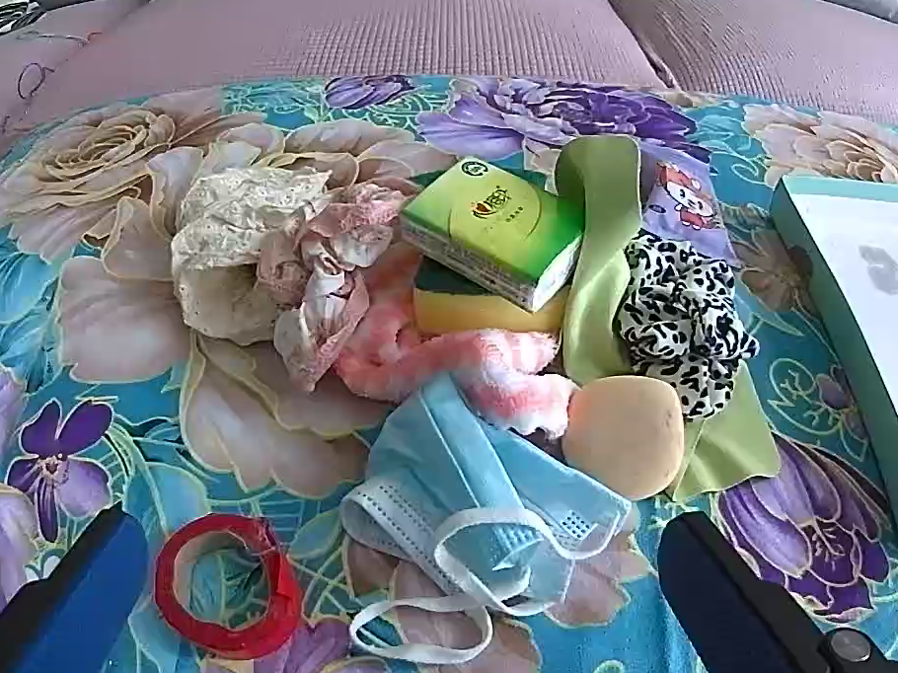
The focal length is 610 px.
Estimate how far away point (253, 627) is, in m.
0.19
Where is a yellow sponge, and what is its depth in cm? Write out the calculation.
Position in the image: (448, 303)
Edge pixels: (415, 294), (560, 325)
Size in the image = √((560 - 415)² + (325 - 294)²) = 148 px
Physical size ≈ 6.2 cm
Distance from the camera = focal length · physical size / size in the image = 610 · 6.2 / 148 = 25.6 cm
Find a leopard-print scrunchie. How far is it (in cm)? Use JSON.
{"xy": [684, 335], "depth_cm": 23.0}
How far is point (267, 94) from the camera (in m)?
0.47
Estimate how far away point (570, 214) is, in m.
0.22
